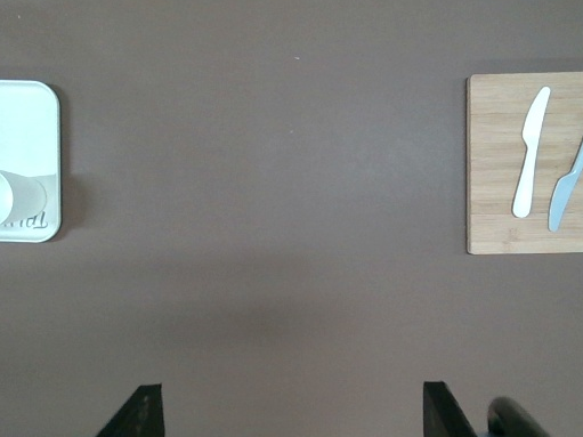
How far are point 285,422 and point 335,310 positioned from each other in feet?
0.586

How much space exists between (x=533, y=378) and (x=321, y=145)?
1.456ft

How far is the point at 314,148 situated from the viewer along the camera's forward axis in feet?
1.985

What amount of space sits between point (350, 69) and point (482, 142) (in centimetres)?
20.2

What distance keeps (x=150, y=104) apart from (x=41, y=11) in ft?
0.631

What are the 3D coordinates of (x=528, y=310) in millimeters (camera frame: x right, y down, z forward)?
(332, 129, 590)

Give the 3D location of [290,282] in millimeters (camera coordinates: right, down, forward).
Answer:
(-1, 89, 616)

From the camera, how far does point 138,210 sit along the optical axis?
2.063 feet

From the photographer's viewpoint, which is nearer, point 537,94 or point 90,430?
point 537,94

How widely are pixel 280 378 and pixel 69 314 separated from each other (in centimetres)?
31.4

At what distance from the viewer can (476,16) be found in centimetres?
57.9

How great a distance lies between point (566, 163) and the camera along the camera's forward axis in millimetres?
566

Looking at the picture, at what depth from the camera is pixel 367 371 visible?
0.613 metres

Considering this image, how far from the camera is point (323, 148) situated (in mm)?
604

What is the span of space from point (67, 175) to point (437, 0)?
559 mm

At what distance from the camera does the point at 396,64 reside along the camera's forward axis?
59.1 centimetres

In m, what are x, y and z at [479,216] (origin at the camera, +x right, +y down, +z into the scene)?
(0.254, -0.003, 0.579)

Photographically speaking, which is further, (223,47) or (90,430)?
(90,430)

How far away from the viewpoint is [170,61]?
61.5 cm

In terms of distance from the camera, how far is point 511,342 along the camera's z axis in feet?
1.950

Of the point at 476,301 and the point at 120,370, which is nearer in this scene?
the point at 476,301
